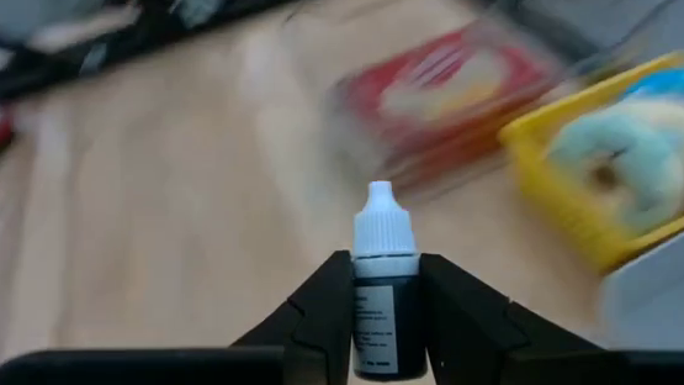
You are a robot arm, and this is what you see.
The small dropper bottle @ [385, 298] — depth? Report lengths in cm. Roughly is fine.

around 9 centimeters

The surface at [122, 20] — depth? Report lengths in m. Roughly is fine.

around 0.59 meters

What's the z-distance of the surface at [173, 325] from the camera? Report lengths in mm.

around 287 millimeters

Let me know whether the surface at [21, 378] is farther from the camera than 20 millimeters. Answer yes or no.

yes

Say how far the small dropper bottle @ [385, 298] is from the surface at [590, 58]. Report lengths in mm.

around 388 millimeters

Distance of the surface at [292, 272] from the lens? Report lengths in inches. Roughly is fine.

around 12 inches

